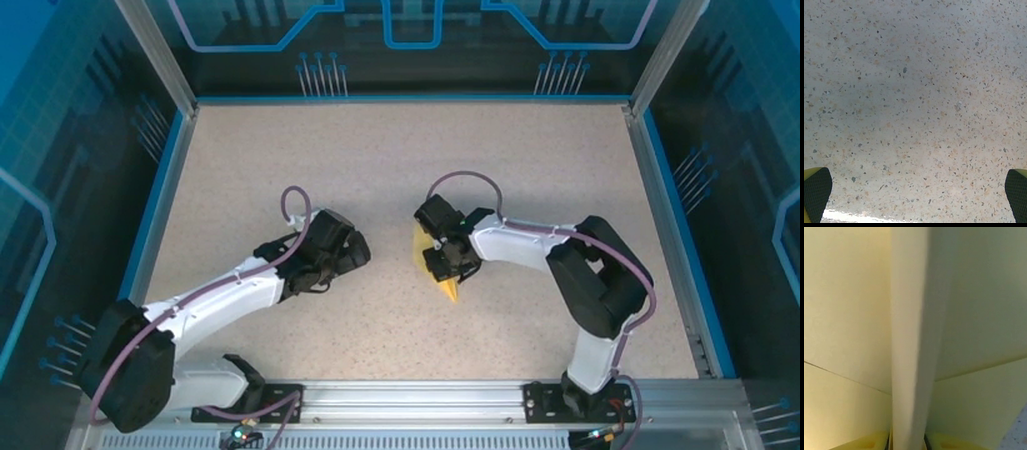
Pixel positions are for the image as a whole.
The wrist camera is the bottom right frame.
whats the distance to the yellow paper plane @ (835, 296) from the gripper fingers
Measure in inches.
about 2.2in
